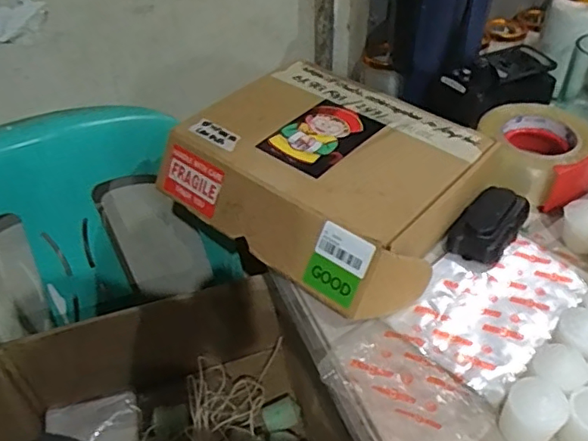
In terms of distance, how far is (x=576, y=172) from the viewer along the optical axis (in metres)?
0.56

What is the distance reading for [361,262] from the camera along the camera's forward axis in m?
0.45

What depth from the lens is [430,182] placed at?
0.50 metres

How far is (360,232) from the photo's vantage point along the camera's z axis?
0.46 meters

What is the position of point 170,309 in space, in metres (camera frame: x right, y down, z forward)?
(-0.158, 0.114, 0.705)

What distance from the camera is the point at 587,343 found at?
42.6cm

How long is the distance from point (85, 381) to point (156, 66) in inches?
16.55

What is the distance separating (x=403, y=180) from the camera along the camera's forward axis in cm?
50.0

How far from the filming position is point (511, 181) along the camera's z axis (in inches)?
23.13

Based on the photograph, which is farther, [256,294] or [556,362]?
[256,294]

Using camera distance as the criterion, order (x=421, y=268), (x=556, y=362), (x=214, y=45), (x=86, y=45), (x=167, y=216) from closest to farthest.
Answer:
(x=556, y=362) < (x=421, y=268) < (x=86, y=45) < (x=214, y=45) < (x=167, y=216)

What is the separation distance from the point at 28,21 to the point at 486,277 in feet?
1.70

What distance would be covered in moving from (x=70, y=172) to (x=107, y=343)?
0.734ft

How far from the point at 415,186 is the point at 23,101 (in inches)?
17.28

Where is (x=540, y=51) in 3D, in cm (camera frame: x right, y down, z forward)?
(33.0, -22.6, 73.7)

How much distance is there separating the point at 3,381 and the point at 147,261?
0.25m

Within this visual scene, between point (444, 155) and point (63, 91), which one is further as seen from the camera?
point (63, 91)

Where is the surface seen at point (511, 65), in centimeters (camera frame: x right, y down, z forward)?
(27.0, -19.2, 68.2)

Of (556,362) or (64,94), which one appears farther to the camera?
(64,94)

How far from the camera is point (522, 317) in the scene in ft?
1.57

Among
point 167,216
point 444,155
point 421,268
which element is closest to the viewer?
point 421,268

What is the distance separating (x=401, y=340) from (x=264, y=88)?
322 millimetres

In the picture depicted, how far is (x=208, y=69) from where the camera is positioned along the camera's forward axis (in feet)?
2.26
